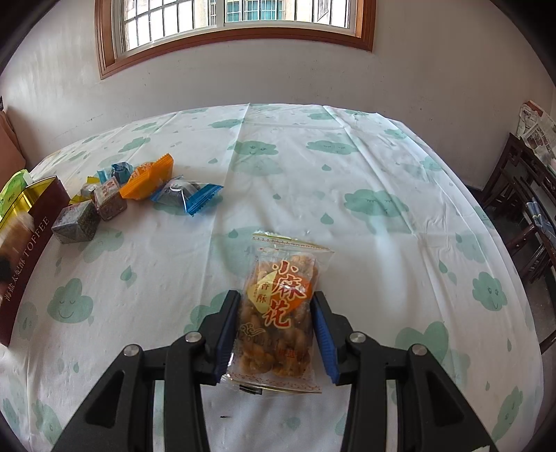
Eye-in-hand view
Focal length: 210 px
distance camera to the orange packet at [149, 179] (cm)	17.4
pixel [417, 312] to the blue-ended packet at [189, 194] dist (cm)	20.2
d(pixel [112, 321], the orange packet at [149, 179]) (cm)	13.2
